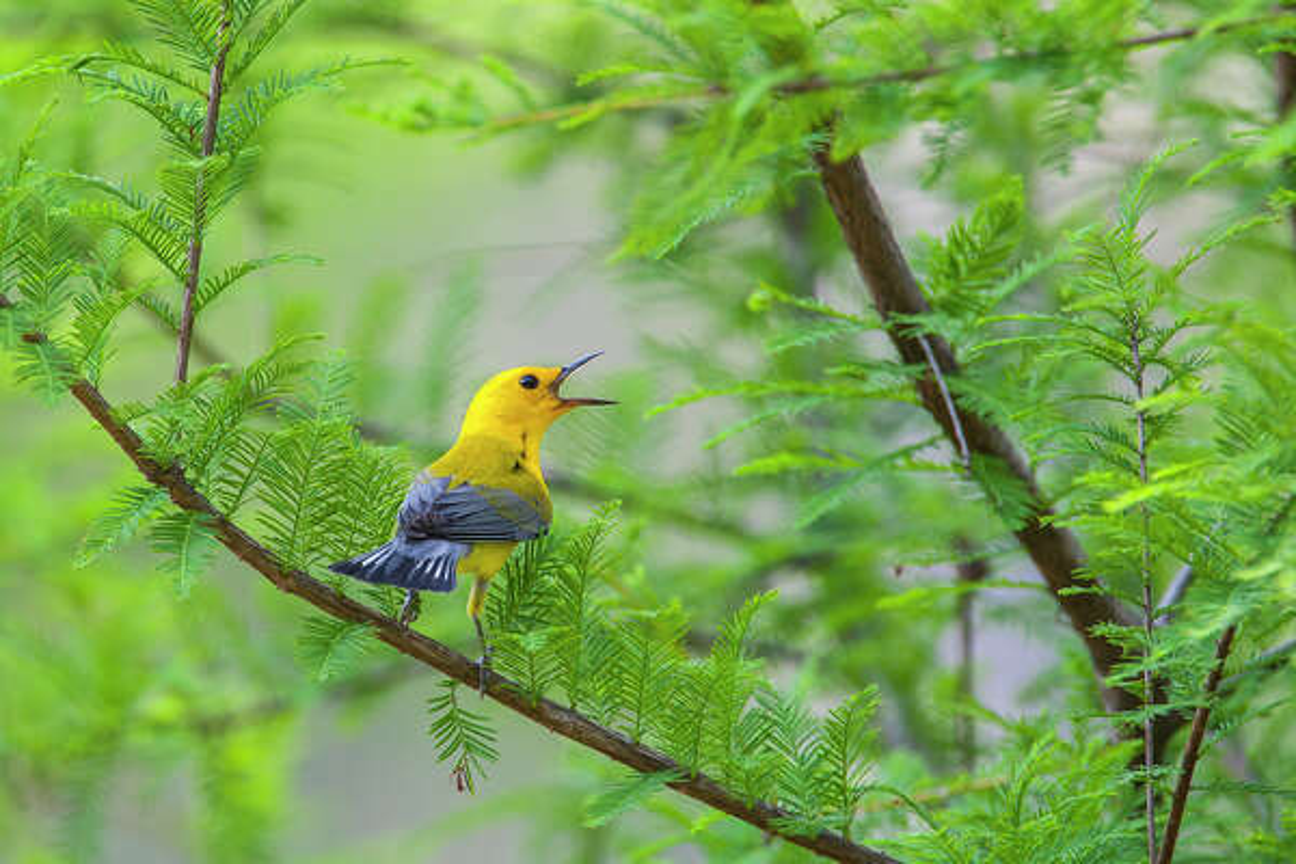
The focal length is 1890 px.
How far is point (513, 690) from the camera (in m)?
0.556
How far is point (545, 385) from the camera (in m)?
0.771
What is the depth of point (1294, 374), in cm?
47.4
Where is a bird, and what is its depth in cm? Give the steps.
Location: (476, 495)
Endpoints: (402, 625), (592, 353)
Apparent size = √((592 − 402)² + (625 − 353)²) = 332 px
Physical size ≈ 11.5 cm
Distance = focal length × physical size / apparent size = 1890 × 11.5 / 332 = 65.5 cm
